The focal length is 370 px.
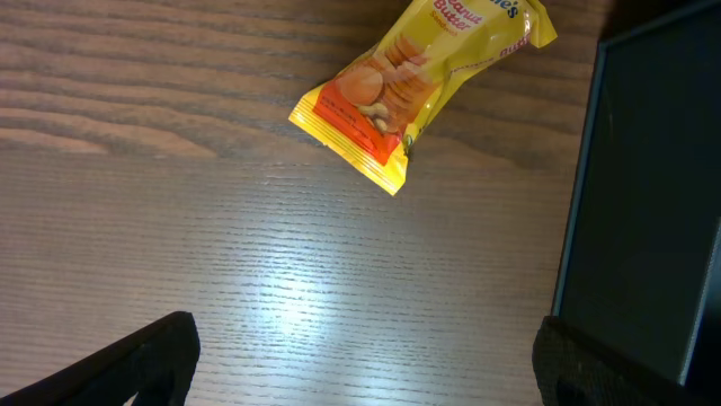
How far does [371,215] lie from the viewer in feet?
0.66

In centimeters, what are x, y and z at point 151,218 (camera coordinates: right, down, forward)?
(-11.9, 0.8, 20.5)

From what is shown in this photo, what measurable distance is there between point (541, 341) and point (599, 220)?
0.397 feet

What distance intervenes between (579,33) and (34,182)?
0.990 ft

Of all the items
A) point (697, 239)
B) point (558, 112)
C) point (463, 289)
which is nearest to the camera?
point (697, 239)

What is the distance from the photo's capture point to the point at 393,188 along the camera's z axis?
0.18 meters

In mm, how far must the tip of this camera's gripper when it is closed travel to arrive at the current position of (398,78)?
108

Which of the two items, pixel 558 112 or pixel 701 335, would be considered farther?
pixel 701 335

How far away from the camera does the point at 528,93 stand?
0.617 ft

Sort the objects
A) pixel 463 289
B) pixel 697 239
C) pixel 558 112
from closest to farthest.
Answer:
1. pixel 697 239
2. pixel 558 112
3. pixel 463 289

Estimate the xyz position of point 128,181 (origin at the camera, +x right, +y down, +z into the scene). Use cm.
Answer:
(-13.0, -1.3, 20.1)

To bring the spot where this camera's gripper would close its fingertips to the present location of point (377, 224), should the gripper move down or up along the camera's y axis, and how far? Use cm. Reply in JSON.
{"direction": "up", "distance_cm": 2.2}

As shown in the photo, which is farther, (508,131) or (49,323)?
(49,323)

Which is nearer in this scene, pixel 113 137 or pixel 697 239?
pixel 697 239

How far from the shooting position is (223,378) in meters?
0.22

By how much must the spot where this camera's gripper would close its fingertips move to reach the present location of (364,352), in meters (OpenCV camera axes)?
(0.001, 0.055, 0.124)

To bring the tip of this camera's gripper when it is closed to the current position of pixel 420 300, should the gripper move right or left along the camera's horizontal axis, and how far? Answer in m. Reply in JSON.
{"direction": "right", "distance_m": 0.034}

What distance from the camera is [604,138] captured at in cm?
18.5

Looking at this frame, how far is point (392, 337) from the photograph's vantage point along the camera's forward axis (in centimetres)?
21.7

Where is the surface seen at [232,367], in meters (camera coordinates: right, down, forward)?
(-0.080, 0.100, 0.222)

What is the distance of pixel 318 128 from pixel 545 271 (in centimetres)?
14.9

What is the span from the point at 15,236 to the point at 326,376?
7.78 inches

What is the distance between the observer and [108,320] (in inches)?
8.57

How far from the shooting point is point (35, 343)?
22.1 cm

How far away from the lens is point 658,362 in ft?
0.46

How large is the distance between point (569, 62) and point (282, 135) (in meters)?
0.15

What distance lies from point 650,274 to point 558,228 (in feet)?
0.18
